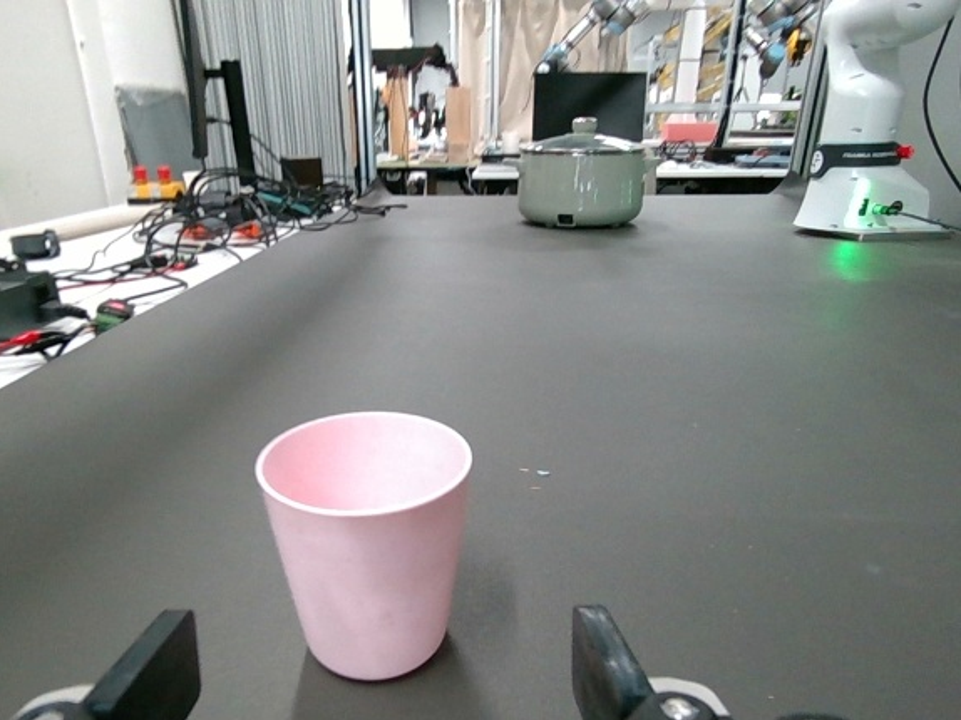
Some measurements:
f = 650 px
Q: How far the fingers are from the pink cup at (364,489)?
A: Approximately 0.112 meters.
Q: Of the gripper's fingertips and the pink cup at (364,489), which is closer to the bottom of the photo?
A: The gripper's fingertips.
